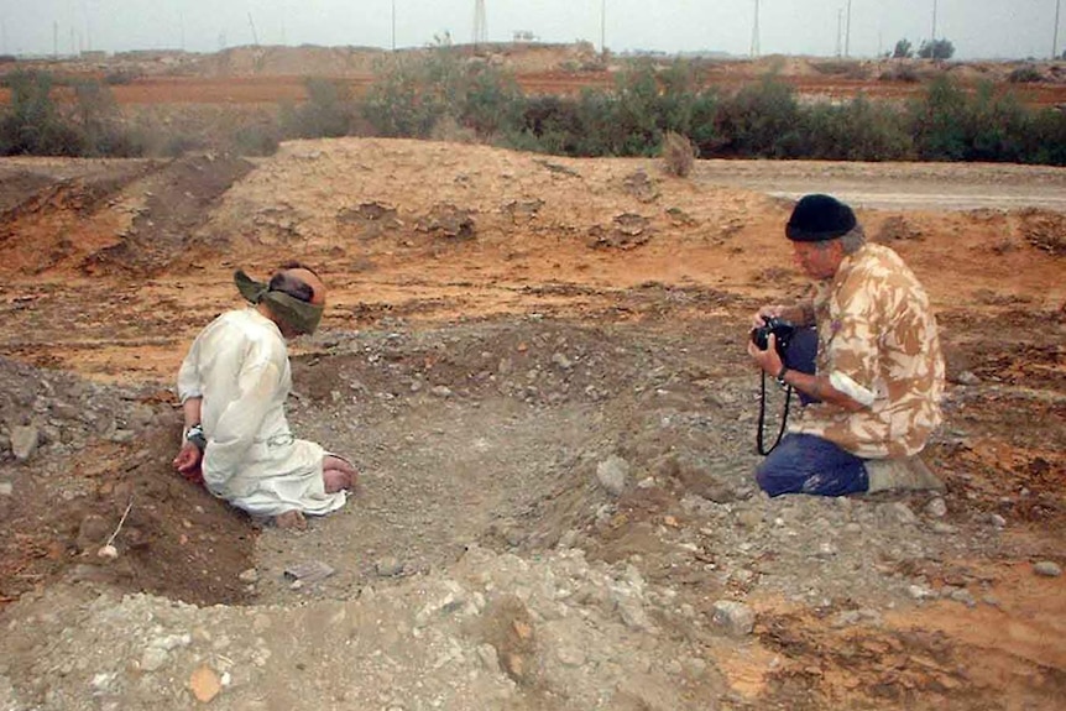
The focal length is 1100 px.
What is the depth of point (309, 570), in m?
4.633
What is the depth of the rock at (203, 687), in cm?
321.1
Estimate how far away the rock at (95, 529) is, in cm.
443.0
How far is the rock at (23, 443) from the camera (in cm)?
533.4
